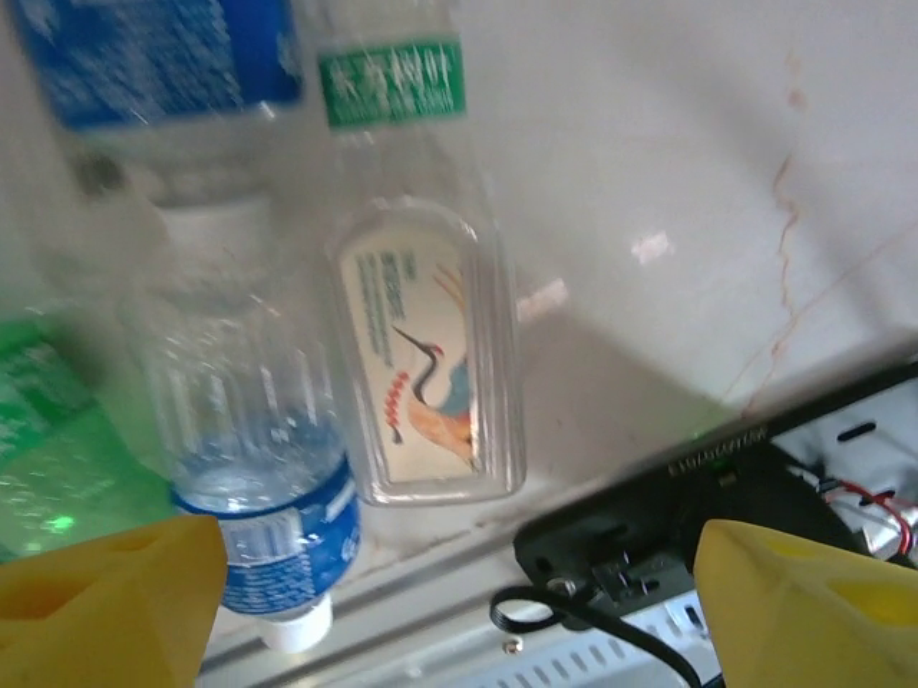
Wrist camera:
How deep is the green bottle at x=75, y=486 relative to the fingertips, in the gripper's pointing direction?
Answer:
2.9 inches
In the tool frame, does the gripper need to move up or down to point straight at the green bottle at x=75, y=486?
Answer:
down
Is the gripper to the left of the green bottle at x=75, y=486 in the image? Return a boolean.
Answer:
false
